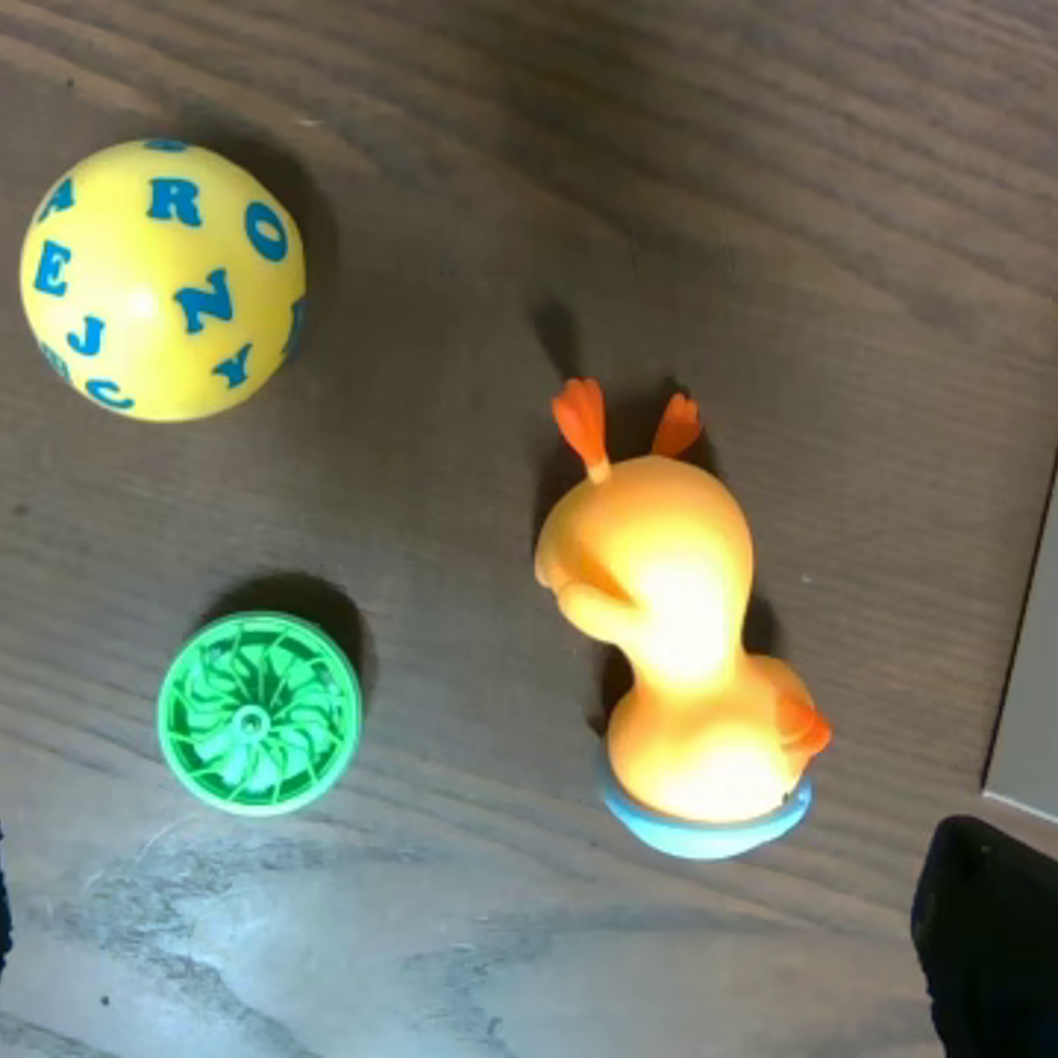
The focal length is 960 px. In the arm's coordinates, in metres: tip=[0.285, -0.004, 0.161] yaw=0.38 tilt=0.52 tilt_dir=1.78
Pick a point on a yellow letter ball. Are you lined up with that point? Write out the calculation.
Yellow letter ball: pixel (163, 280)
Where the gripper would land: (383, 683)
Error right in the picture: about -0.049 m
Error up in the picture: about 0.092 m
Picture right, in the arm's axes = (cos(yaw), sin(yaw)) = (cos(0.38), sin(0.38)) = (0.929, 0.371)
Picture up, in the arm's axes = (-sin(yaw), cos(yaw)) = (-0.371, 0.929)
Move = error right * picture right + error up * picture up = -0.049 * (0.929, 0.371) + 0.092 * (-0.371, 0.929) = (-0.080, 0.067) m
Goal = tip + move = (0.285, -0.004) + (-0.080, 0.067) = (0.205, 0.063) m
Distance to move = sqrt((-0.080)^2 + 0.067^2) = 0.104 m
Lined up (within 0.02 m)? 0.104 >= 0.02, so no
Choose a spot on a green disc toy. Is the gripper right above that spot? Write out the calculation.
Green disc toy: pixel (263, 709)
Where the gripper would land: (383, 683)
Error right in the picture: about -0.031 m
Error up in the picture: about -0.004 m
Picture right, in the arm's axes = (cos(yaw), sin(yaw)) = (cos(0.38), sin(0.38)) = (0.929, 0.371)
Picture up, in the arm's axes = (-sin(yaw), cos(yaw)) = (-0.371, 0.929)
Move = error right * picture right + error up * picture up = -0.031 * (0.929, 0.371) + (-0.004) * (-0.371, 0.929) = (-0.027, -0.015) m
Goal = tip + move = (0.285, -0.004) + (-0.027, -0.015) = (0.258, -0.019) m
Distance to move = sqrt((-0.027)^2 + (-0.015)^2) = 0.031 m
Lined up (within 0.02 m)? 0.031 >= 0.02, so no
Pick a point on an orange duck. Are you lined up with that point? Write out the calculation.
Orange duck: pixel (683, 653)
Where the gripper would land: (383, 683)
Error right in the picture: about 0.070 m
Error up in the picture: about 0.012 m
Picture right, in the arm's axes = (cos(yaw), sin(yaw)) = (cos(0.38), sin(0.38)) = (0.929, 0.371)
Picture up, in the arm's axes = (-sin(yaw), cos(yaw)) = (-0.371, 0.929)
Move = error right * picture right + error up * picture up = 0.070 * (0.929, 0.371) + 0.012 * (-0.371, 0.929) = (0.061, 0.037) m
Goal = tip + move = (0.285, -0.004) + (0.061, 0.037) = (0.346, 0.033) m
Distance to move = sqrt(0.061^2 + 0.037^2) = 0.071 m
Lined up (within 0.02 m)? 0.071 >= 0.02, so no
